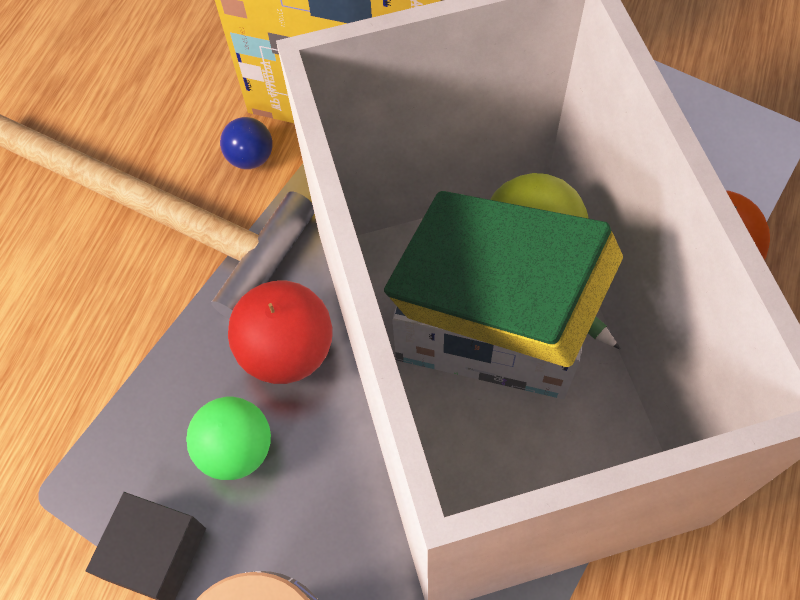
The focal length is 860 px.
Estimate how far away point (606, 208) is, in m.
0.59
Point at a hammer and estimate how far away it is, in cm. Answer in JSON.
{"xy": [174, 210], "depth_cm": 68.2}
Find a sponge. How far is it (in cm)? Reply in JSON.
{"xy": [506, 274], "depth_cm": 46.7}
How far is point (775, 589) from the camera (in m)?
0.57
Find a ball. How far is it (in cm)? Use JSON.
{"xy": [246, 143], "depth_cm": 69.4}
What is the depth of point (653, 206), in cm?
51.1
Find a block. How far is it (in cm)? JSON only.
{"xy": [146, 548], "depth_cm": 55.2}
